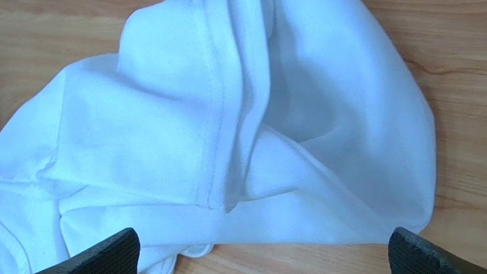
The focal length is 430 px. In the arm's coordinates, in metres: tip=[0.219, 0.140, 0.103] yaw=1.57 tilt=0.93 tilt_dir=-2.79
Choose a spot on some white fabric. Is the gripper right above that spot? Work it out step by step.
White fabric: pixel (239, 133)
Where the gripper would land: (315, 217)
Offset right in the picture ≈ -0.030 m
Offset up in the picture ≈ 0.039 m
Picture right, in the arm's axes = (cos(yaw), sin(yaw)) = (cos(1.57), sin(1.57)) = (0.001, 1.000)
Picture up, in the arm's axes = (-sin(yaw), cos(yaw)) = (-1.000, 0.001)
Move = offset right × picture right + offset up × picture up = -0.030 × (0.001, 1.000) + 0.039 × (-1.000, 0.001) = (-0.039, -0.030) m
New position = tip + move = (0.219, 0.140) + (-0.039, -0.030) = (0.180, 0.110) m
Distance to move = √((-0.039)² + (-0.030)²) = 0.049 m
Lined up (within 0.02 m)? 0.049 ≥ 0.02, so no
